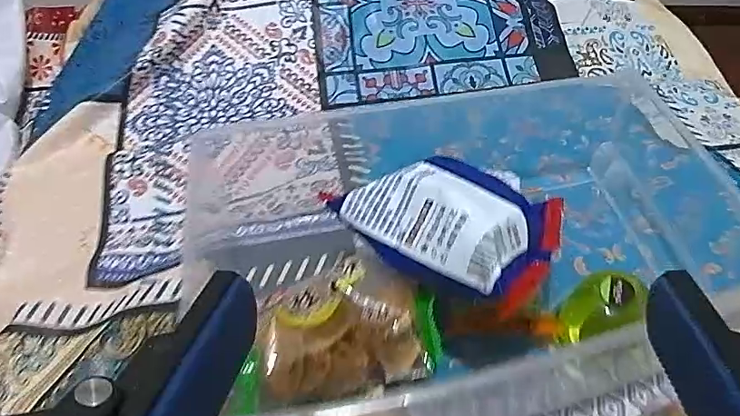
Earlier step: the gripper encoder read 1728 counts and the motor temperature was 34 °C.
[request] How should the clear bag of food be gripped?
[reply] Gently, to avoid crushing the contents.
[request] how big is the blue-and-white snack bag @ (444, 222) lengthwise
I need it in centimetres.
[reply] 9.3 cm.
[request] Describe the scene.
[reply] A clear plastic bin holding several packaged items sits on a colorful patterned cloth. Among them are a blue-and-white packet, a clear bag of tan food pieces and a round green item. Two dark blue gripper fingers show at the lower edges of the view.
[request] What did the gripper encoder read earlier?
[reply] The gripper encoder read 1728 counts.
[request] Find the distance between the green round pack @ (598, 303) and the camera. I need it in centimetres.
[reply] 24.3 cm.
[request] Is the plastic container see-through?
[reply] Yes, it's see-through.
